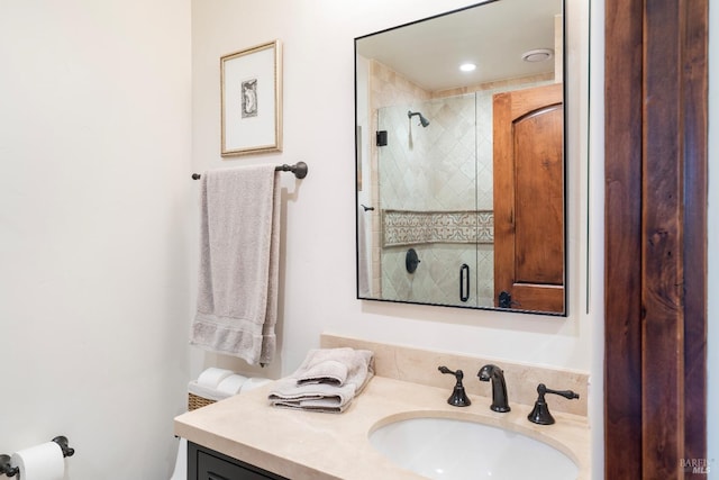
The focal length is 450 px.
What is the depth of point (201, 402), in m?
1.679
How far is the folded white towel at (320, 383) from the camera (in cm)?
121.0
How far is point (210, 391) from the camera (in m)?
1.641
